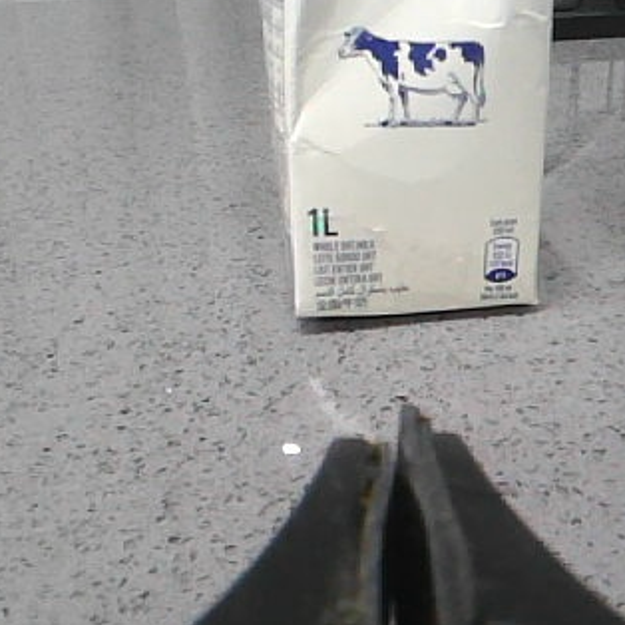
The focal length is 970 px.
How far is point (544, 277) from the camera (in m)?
0.315
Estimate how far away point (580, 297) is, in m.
0.303
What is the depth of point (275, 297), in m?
0.308
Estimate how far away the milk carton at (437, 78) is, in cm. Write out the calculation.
Physical size ≈ 7.4 cm
Edge pixels: (269, 78), (546, 78)
Apparent size = 546 − 269 = 277 px
Distance from the camera = focal length × physical size / apparent size = 970 × 7.4 / 277 = 25.9 cm
